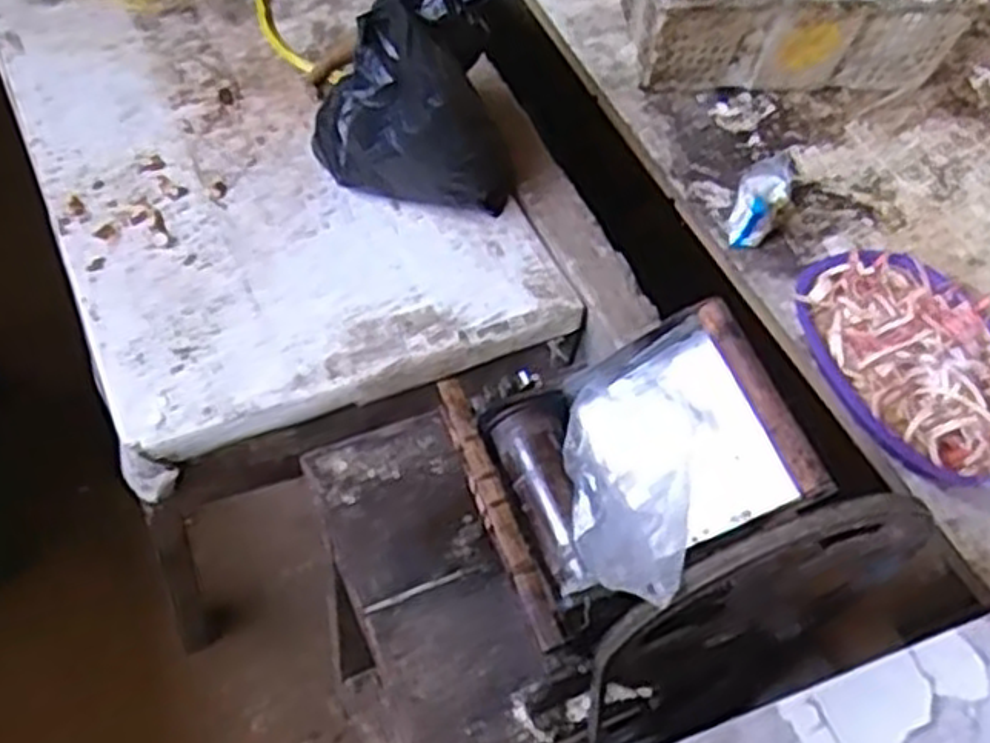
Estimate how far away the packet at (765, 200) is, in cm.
125.8
